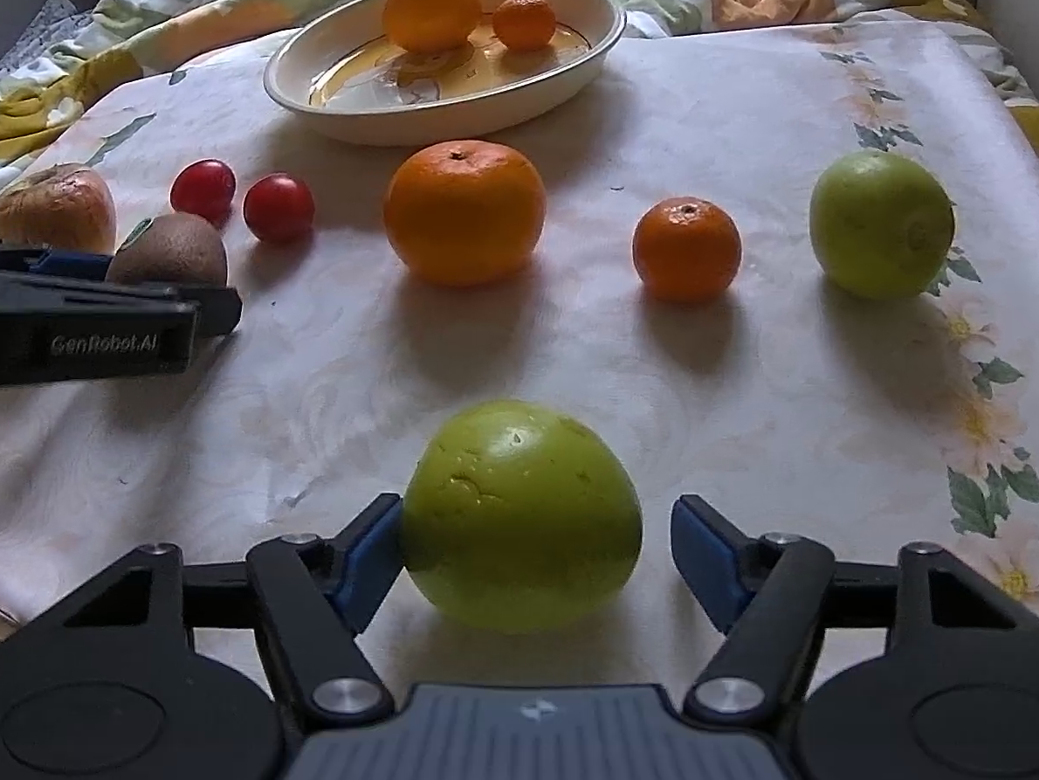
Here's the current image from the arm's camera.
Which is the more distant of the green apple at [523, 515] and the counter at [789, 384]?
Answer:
the counter
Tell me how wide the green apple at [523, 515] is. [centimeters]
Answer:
4.6 cm
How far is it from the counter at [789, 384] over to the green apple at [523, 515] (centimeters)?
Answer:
11.6 cm
